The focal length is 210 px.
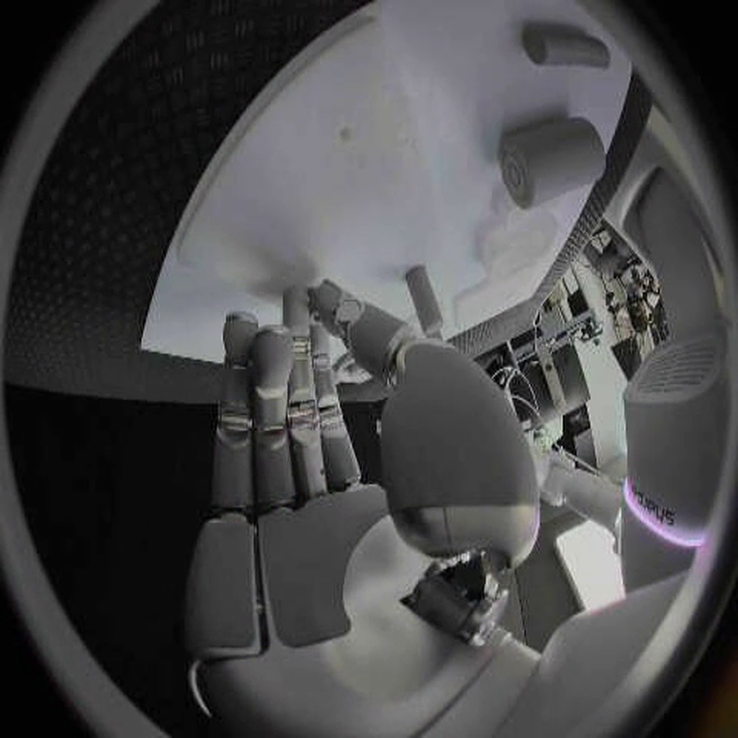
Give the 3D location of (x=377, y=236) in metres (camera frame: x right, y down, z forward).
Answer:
(0.008, -0.060, 0.109)

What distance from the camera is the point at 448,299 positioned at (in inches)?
8.60

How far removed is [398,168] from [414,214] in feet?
0.098

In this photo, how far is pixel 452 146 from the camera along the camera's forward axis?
7.1 cm

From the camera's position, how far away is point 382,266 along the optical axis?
0.440 ft

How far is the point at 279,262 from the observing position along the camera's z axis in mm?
100

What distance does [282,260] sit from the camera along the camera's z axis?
100 mm

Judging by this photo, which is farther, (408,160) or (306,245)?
(306,245)

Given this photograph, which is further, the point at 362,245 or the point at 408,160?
the point at 362,245

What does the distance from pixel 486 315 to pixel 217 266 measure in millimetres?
367

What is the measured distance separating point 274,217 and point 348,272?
6.0cm

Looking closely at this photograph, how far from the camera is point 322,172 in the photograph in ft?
0.220

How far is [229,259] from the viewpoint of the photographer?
0.277ft

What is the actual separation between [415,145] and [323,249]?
6.3cm

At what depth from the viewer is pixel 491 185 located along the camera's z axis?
9.3 cm

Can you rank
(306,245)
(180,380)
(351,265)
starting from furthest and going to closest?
1. (180,380)
2. (351,265)
3. (306,245)

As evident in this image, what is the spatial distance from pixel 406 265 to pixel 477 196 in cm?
6.3

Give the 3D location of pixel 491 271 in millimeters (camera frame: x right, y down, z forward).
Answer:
(136, -81, 184)

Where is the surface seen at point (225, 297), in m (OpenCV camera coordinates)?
(-0.087, -0.035, 0.109)

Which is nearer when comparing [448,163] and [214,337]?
[448,163]

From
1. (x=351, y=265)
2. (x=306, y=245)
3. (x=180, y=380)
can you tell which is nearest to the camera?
(x=306, y=245)

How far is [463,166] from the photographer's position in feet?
0.264

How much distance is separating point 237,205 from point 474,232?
0.153 metres
